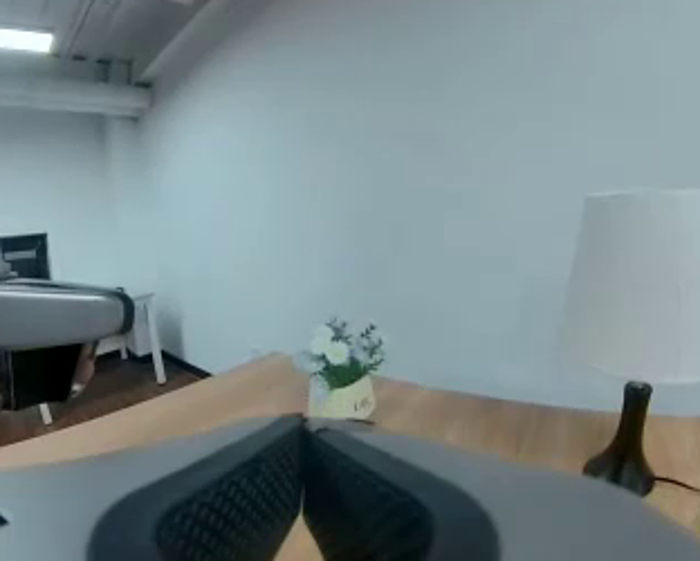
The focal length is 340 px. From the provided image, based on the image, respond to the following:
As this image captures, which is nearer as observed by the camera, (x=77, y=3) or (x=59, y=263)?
(x=77, y=3)

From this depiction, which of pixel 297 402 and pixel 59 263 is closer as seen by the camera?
pixel 297 402

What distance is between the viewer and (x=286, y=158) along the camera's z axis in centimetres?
161.1

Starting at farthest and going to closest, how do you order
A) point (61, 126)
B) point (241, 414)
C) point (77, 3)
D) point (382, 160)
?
point (61, 126), point (77, 3), point (382, 160), point (241, 414)

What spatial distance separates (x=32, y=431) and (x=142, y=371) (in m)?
1.140

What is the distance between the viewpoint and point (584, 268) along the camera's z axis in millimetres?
339

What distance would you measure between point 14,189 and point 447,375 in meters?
3.633

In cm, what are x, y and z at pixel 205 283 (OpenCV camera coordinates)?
(-102.0, 3.6, 227.1)

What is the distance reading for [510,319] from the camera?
1.154m

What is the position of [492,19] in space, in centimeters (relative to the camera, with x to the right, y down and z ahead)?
(51.9, -87.2, 94.8)

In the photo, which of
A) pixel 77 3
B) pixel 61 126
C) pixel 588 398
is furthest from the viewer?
pixel 61 126

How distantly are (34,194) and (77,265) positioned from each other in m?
0.803

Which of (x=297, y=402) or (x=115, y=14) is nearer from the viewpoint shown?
(x=297, y=402)

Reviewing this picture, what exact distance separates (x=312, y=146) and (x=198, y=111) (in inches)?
44.10

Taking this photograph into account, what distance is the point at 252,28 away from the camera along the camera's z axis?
1564mm

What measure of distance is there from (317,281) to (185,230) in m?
1.319

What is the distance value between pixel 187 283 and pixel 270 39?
1836 millimetres

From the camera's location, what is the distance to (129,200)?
268.3cm

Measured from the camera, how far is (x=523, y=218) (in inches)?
41.98

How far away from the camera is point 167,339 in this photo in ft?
9.460

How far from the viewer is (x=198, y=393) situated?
0.740 m

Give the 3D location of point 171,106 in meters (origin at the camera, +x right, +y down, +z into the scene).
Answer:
(-1.361, -1.345, 2.197)

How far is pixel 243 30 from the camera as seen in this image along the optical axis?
5.272 ft
